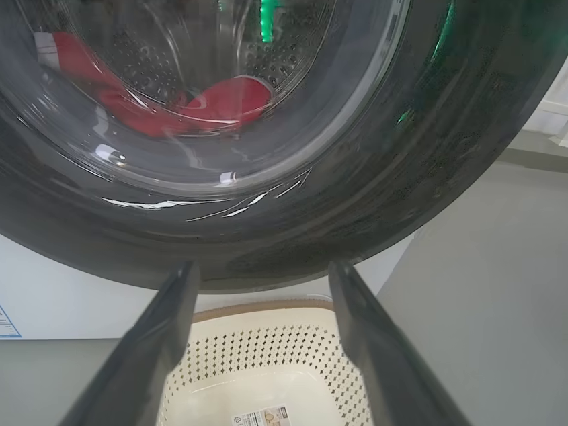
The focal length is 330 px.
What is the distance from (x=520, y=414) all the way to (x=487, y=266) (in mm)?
415

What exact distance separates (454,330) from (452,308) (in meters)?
0.06

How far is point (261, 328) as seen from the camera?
0.44m

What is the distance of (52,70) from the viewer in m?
0.28

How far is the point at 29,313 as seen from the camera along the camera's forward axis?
1.257ft

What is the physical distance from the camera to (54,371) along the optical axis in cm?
40.4

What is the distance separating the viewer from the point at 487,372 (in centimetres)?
62.5

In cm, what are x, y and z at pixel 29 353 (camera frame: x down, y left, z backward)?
(19.5, 35.3, -41.3)

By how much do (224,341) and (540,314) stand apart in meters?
0.81

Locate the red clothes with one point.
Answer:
(210, 108)

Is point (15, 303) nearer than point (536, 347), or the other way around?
point (15, 303)

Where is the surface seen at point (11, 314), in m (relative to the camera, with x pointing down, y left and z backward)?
(0.127, 0.343, -0.376)

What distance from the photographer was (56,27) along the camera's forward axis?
0.858 feet

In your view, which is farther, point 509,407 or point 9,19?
point 509,407

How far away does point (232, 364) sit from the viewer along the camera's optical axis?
1.518 ft

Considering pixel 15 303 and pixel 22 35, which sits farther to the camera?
pixel 15 303

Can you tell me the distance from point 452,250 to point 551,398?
393mm

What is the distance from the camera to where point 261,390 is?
1.546ft
